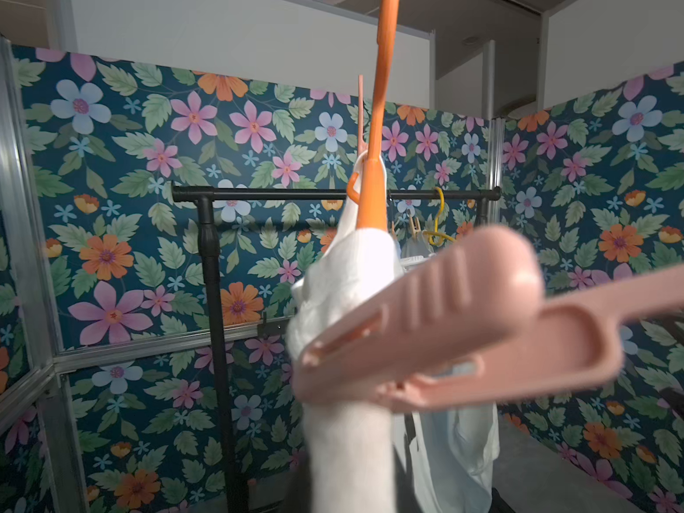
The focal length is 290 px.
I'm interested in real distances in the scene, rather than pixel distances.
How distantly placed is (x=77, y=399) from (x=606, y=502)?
3.951ft

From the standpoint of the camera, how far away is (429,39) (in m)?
1.001

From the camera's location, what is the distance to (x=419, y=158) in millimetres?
862

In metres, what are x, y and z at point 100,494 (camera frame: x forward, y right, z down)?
(0.654, -0.525, 0.487)

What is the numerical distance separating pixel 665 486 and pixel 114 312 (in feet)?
4.220

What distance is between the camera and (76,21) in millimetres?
630

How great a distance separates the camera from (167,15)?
27.13 inches

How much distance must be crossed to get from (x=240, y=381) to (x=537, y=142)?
1036 millimetres

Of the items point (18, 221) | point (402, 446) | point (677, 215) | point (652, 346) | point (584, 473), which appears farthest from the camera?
point (584, 473)

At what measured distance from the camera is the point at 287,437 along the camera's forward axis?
87 mm

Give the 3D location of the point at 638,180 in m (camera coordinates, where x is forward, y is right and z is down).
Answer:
(0.649, 0.684, -0.164)

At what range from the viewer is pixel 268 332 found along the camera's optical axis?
2.422 feet

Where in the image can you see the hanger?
(378, 133)

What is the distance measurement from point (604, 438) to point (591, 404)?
0.081 m

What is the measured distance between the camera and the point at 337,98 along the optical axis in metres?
0.746

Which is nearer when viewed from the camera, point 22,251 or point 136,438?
point 22,251

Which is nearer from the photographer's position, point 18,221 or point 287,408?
point 18,221

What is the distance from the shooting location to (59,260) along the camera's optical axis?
0.584m
